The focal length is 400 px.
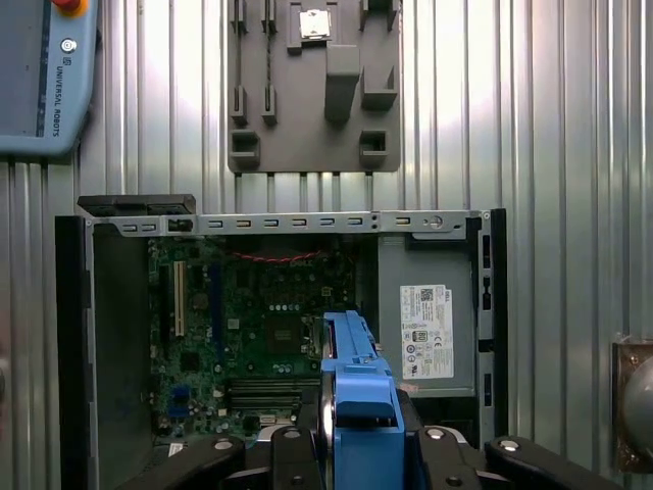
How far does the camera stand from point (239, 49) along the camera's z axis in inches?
18.72

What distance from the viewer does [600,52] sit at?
19.52 inches

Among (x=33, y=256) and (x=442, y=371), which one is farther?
(x=33, y=256)

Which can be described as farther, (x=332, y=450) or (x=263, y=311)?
(x=263, y=311)

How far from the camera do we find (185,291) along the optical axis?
461mm

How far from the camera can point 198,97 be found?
49.0 centimetres

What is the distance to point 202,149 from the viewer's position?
19.32 inches

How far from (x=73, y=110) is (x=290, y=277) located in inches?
12.20

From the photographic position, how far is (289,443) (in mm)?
102

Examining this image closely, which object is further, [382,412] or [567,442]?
[567,442]

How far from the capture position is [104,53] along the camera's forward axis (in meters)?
0.488

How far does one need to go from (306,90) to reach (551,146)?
30.9cm

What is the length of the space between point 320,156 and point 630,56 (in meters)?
0.405

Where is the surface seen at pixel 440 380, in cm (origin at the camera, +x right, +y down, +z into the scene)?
(9.4, 10.7, 33.2)

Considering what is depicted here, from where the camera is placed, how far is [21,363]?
490mm

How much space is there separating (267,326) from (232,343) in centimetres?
4.6

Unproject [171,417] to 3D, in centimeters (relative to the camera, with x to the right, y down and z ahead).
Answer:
(-18.1, 19.5, 46.8)

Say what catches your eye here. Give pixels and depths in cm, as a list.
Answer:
- grey parts fixture (311,83): 48.1 cm
- grey power-supply box (429,331): 33.2 cm
- teach pendant (46,71): 45.4 cm
- blue rail (352,369): 14.1 cm
